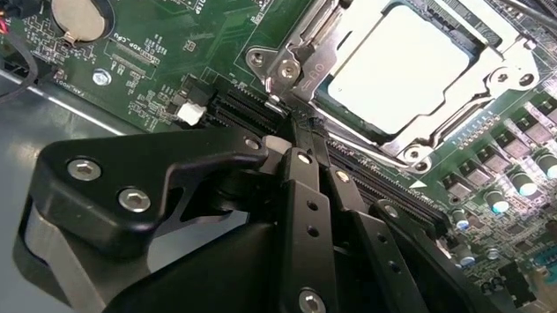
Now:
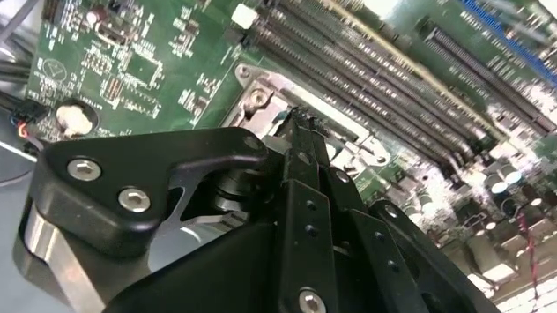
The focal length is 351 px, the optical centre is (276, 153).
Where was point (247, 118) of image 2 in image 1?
[341, 7]
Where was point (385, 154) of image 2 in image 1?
[534, 71]
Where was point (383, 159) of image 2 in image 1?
[530, 78]
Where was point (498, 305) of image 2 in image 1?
out of view
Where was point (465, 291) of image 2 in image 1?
on the gripper
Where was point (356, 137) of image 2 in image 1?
[499, 40]
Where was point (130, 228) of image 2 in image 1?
on the gripper
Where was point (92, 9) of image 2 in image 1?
out of view
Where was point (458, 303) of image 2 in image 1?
on the gripper
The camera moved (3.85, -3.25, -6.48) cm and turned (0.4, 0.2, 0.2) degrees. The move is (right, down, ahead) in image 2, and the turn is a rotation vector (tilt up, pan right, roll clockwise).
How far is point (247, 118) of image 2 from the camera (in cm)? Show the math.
In image 1: (341, 7)
Lens distortion: small
Corrected for the turn = (341, 7) rotated by (-0.4, -0.2, -0.2) degrees = (339, 10)
Disparity in y = 10 - 118 = -108 px
Pixels from centre = 10 - 153 = -143 px
Depth = (focal length · move down - pixels from centre · move ahead) / disparity = (351 · (-3.25) - (-143) · (-6.48)) / (-108) = (-1140.75 - 926.64) / (-108) = -2067.39 / (-108) = 19.1 cm
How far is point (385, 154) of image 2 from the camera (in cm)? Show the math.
In image 1: (534, 71)
Lens distortion: small
Corrected for the turn = (534, 71) rotated by (-0.4, -0.2, -0.2) degrees = (531, 73)
Disparity in x = 531 - 385 = 146 px
Pixels from centre = 531 - 276 = 255 px
Depth = (focal length · move right - pixels from centre · move ahead) / disparity = (351 · 3.85 - 255 · (-6.48)) / 146 = (1351.35 - (-1652.4)) / 146 = 3003.75 / 146 = 20.6 cm
